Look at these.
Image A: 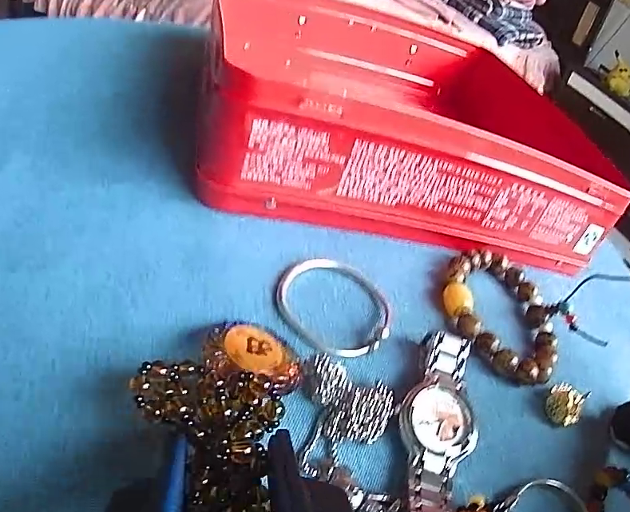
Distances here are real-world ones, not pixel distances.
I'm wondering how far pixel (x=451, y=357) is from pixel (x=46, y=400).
About 0.141 m.

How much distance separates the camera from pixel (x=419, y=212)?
About 0.231 m.

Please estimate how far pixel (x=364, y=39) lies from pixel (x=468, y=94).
About 0.108 m.

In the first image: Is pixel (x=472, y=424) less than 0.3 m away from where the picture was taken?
Yes.

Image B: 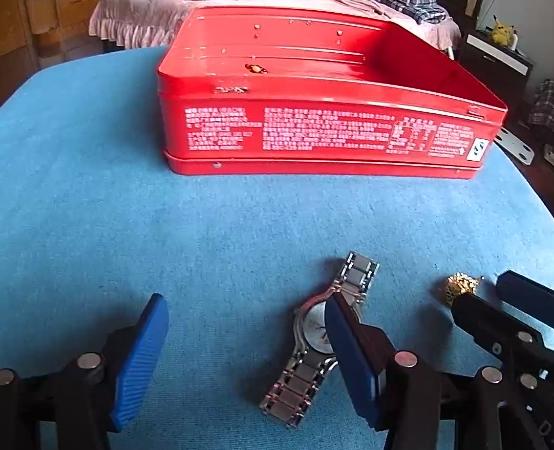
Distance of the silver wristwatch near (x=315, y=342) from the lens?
About 0.120 m.

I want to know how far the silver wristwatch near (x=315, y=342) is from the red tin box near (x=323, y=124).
About 0.116 m.

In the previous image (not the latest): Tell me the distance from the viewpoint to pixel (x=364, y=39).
About 0.385 m.

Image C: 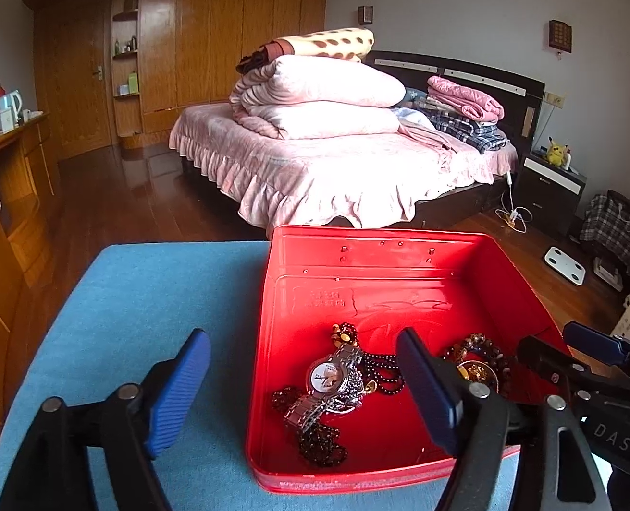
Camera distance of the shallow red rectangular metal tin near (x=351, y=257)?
About 0.310 m.

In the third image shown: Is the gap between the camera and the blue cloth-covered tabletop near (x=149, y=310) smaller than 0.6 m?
Yes.

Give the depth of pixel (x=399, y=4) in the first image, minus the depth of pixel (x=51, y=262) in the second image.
1.135 m.

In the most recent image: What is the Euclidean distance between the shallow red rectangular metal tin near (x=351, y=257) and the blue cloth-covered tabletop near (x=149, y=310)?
About 0.218 m.

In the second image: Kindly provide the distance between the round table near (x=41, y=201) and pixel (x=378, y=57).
About 0.392 m.

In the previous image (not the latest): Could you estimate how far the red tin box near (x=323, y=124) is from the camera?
About 0.171 m.

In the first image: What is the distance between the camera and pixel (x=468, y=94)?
About 0.418 m.

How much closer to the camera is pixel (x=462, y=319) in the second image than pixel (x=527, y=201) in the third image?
1.477 m.

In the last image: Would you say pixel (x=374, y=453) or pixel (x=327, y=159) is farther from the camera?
Pixel (x=327, y=159).

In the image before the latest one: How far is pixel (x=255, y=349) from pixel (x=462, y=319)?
About 0.096 m.

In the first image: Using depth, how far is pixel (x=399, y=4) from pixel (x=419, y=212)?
About 1.273 m.

